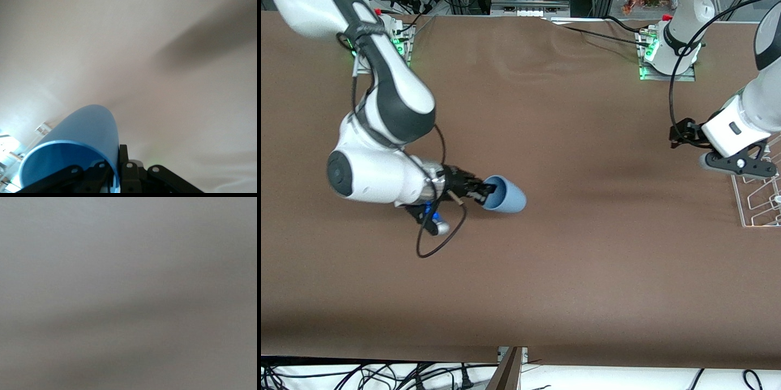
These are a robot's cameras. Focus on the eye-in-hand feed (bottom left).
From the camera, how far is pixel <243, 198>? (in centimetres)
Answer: 49.8 cm
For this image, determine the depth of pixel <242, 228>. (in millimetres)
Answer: 505 mm
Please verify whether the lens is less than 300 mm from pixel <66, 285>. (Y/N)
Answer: N
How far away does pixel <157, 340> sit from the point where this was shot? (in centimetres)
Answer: 50.9 cm
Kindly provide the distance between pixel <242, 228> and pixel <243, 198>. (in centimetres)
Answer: 4.3 cm
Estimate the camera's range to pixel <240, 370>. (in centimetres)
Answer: 54.1 cm
